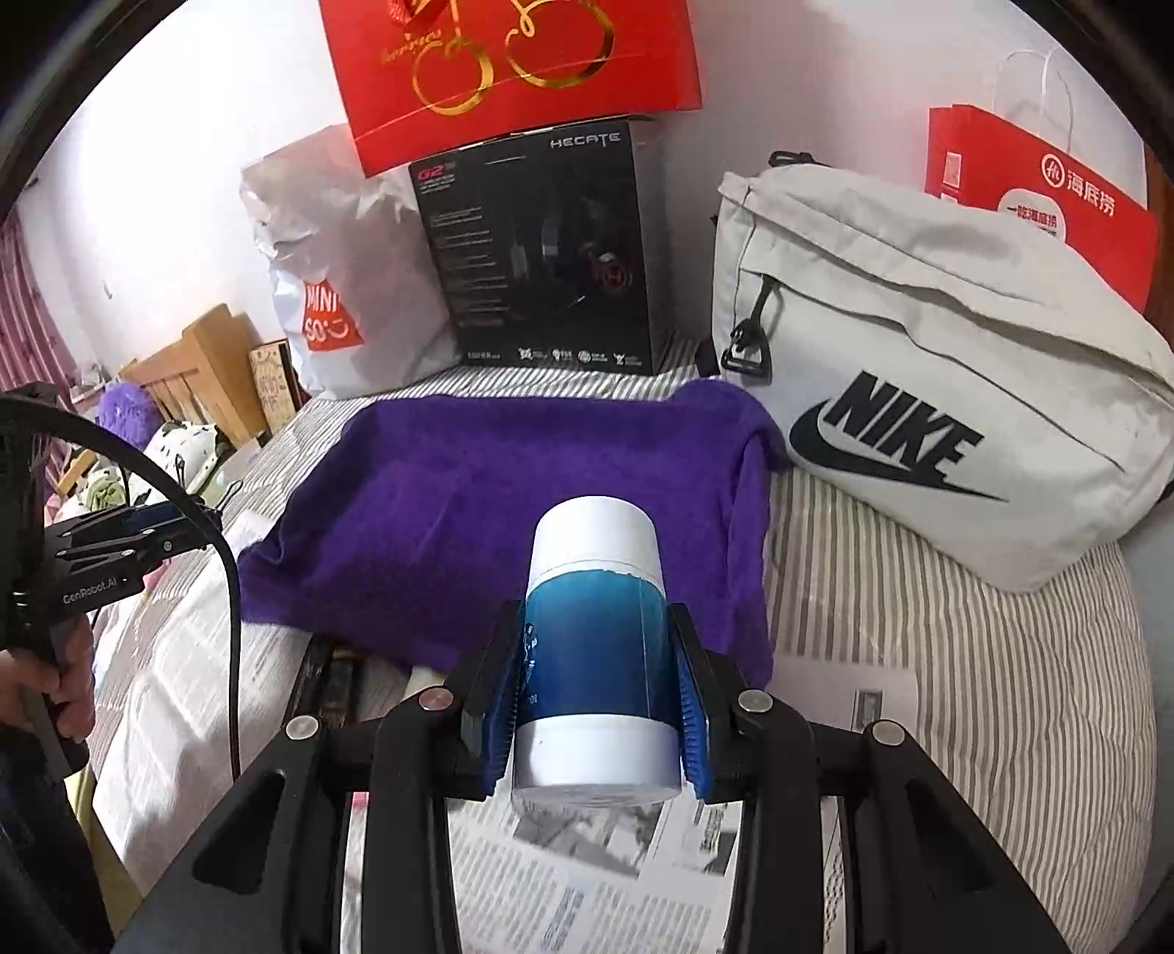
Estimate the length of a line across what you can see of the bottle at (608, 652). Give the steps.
Actual span: about 3.3 cm
Edges: (523, 652), (672, 652)
Apparent span = 672 - 523 = 149 px
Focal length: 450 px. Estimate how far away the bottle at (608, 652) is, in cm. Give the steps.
Depth = focal length * actual span / apparent span = 450 * 3.3 / 149 = 10.0 cm
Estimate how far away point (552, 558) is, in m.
0.110
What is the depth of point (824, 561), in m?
0.244
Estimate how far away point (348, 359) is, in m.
0.403
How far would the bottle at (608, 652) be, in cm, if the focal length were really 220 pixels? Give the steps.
Depth = focal length * actual span / apparent span = 220 * 3.3 / 149 = 4.9 cm
